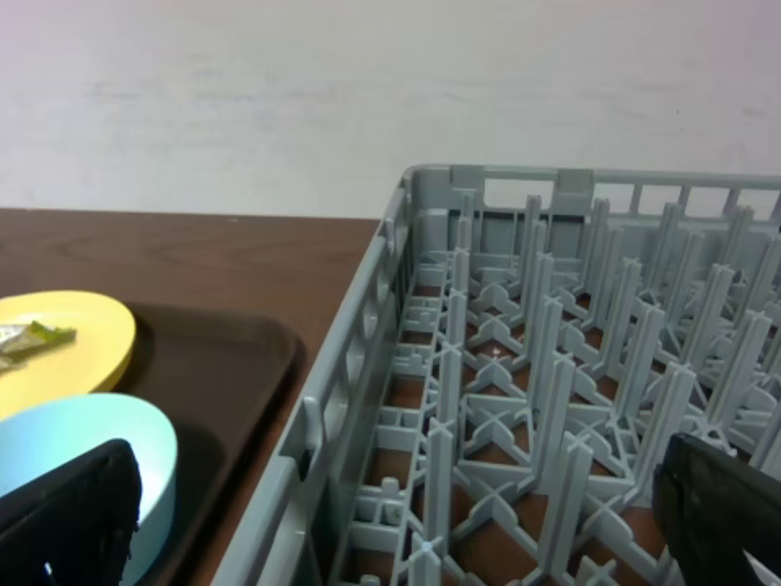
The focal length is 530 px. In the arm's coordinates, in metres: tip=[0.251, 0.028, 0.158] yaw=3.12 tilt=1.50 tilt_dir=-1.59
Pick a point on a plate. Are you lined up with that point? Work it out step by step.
Plate: pixel (77, 367)
Going straight down, the gripper lands: below the image
Offset right in the image ≈ -0.236 m
Offset up in the image ≈ 0.243 m
Image right, in the arm's axes = (cos(yaw), sin(yaw)) = (cos(3.12), sin(3.12)) = (-1.000, 0.022)
Image up, in the arm's axes = (-sin(yaw), cos(yaw)) = (-0.022, -1.000)
Move = offset right * image right + offset up * image up = -0.236 * (-1.000, 0.022) + 0.243 * (-0.022, -1.000) = (0.231, -0.248) m
New position = tip + move = (0.251, 0.028) + (0.231, -0.248) = (0.482, -0.220) m
Length of the move = sqrt(0.231^2 + (-0.248)^2) = 0.339 m
Lined up (within 0.02 m)? 0.339 >= 0.02, so no
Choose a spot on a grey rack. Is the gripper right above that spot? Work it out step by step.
Grey rack: pixel (586, 331)
Going straight down, the gripper lands: below the image
Offset right in the image ≈ 0.144 m
Offset up in the image ≈ 0.274 m
Image right, in the arm's axes = (cos(yaw), sin(yaw)) = (cos(3.12), sin(3.12)) = (-1.000, 0.022)
Image up, in the arm's axes = (-sin(yaw), cos(yaw)) = (-0.022, -1.000)
Move = offset right * image right + offset up * image up = 0.144 * (-1.000, 0.022) + 0.274 * (-0.022, -1.000) = (-0.150, -0.271) m
New position = tip + move = (0.251, 0.028) + (-0.150, -0.271) = (0.101, -0.243) m
Length of the move = sqrt((-0.150)^2 + (-0.271)^2) = 0.310 m
Lined up (within 0.02 m)? 0.310 >= 0.02, so no
